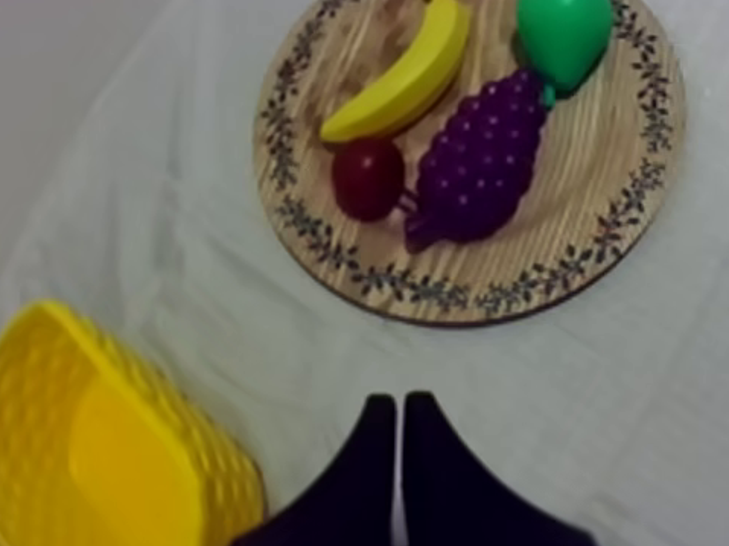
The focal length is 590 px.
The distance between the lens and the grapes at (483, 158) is 0.371 m.
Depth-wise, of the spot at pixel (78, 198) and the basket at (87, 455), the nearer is the basket at (87, 455).
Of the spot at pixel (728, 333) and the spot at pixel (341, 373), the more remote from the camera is the spot at pixel (341, 373).
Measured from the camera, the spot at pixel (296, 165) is 0.456 m away.
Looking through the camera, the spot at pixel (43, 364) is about 0.407 m away.
